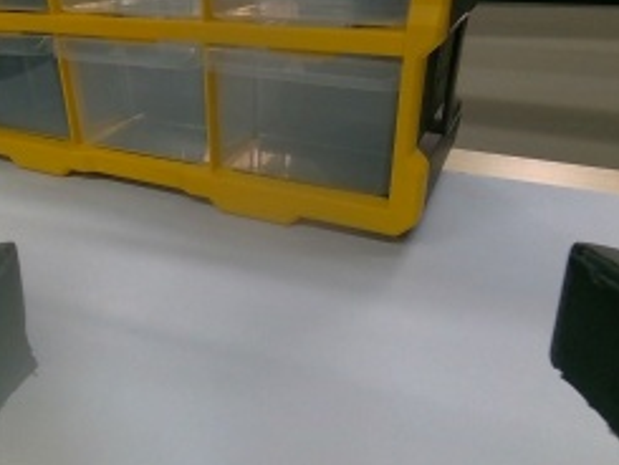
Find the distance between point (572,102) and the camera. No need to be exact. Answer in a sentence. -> The camera is separated from point (572,102) by 128 cm.
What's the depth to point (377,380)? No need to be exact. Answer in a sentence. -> From the lens, point (377,380) is about 24 cm away.
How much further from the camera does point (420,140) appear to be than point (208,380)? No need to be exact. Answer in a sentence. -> The additional distance from the camera to point (420,140), beyond point (208,380), is 9 cm.
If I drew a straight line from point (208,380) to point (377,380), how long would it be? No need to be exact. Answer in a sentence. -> Taking depth into account, point (208,380) and point (377,380) are 7 cm apart.
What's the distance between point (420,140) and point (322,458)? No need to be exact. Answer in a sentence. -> The distance from point (420,140) to point (322,458) is 19 cm.
